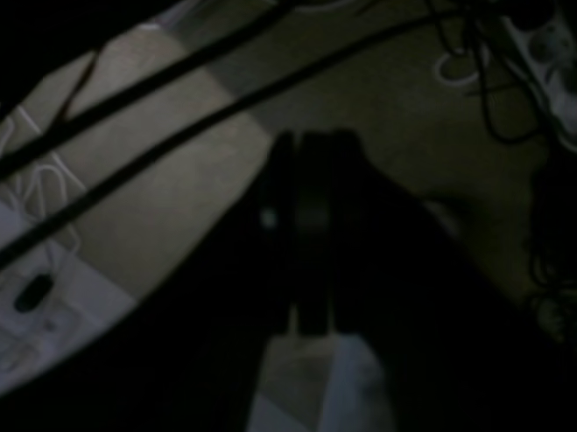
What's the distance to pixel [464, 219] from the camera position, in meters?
The range from the camera to pixel [464, 219] is 0.837 m.
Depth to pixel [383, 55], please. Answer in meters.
Along the camera's viewing axis, pixel [383, 55] is 0.699 m out.
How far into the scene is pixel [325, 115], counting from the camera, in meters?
Pixel [325, 115] appears at a camera distance of 0.785 m.
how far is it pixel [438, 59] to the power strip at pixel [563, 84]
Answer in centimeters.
The real-world distance between pixel [438, 59] and the power strip at pixel [563, 84] is approximately 19.1 cm.
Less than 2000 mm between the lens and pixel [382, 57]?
yes
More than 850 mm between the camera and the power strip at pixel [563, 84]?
no
